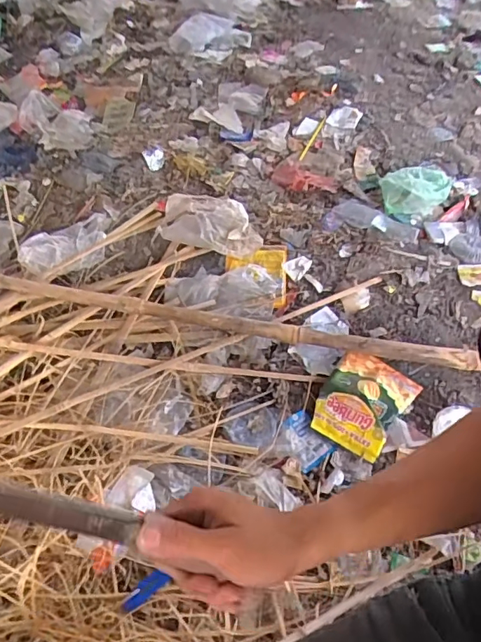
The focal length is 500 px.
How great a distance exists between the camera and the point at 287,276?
3.406ft

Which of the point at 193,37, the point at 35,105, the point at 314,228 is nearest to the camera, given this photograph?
the point at 314,228

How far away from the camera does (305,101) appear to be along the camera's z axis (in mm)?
1389

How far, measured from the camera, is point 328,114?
4.493 feet

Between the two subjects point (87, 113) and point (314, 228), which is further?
point (87, 113)

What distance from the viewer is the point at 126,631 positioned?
66.7 cm

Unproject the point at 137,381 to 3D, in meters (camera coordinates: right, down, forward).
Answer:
(-0.184, 0.106, 0.891)

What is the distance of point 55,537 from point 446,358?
2.274ft

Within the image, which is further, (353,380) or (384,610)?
(353,380)

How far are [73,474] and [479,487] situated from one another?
0.593 meters

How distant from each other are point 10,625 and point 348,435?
0.558 m

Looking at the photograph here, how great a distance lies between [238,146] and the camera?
1.292 meters

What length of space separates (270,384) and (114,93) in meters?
1.008

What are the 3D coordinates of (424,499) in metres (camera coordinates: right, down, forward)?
(0.147, 0.142, 0.400)

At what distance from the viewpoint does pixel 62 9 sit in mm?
1619

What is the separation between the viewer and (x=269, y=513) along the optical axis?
390 mm

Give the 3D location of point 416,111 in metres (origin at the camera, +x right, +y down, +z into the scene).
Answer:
(0.491, -0.585, 1.404)

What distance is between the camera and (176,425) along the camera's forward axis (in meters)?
0.847

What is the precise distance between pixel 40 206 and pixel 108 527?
3.311 feet

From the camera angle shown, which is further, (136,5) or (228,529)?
(136,5)

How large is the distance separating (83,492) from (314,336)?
0.459 meters

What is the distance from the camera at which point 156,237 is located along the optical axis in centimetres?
106.0

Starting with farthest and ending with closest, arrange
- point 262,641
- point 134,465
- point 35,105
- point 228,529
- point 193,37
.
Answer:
point 193,37
point 35,105
point 134,465
point 262,641
point 228,529
